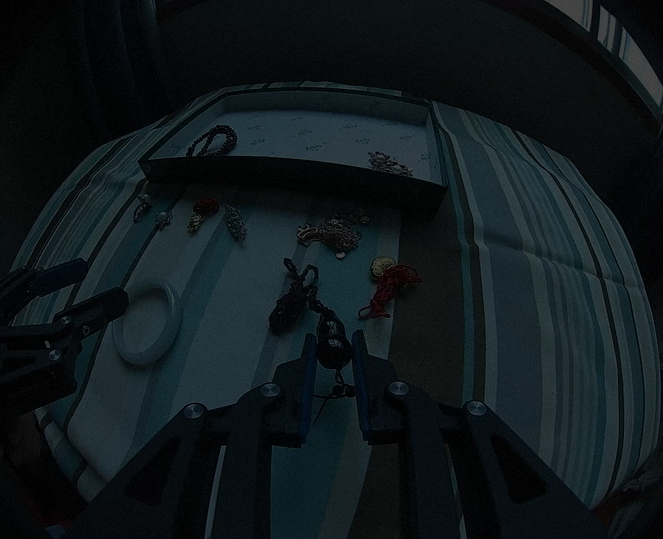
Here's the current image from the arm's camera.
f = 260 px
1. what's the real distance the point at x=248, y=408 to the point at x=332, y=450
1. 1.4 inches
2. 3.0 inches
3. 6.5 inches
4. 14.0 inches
2. 3.0 inches
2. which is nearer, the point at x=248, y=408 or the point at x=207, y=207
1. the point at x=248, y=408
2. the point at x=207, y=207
1. the point at x=248, y=408
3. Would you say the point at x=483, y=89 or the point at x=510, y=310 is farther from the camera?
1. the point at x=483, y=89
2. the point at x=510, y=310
1. the point at x=483, y=89
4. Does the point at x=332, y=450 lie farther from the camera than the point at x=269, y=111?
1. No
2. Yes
1. No
